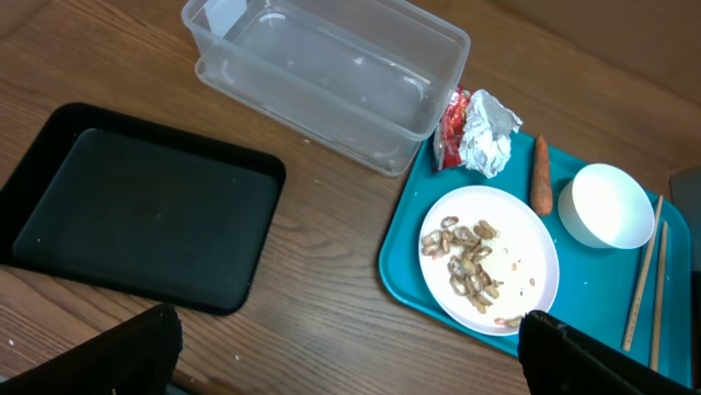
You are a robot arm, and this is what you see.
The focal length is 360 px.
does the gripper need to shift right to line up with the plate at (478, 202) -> yes
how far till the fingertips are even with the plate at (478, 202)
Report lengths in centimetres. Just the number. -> 35.1
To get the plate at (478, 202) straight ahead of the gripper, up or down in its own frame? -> down
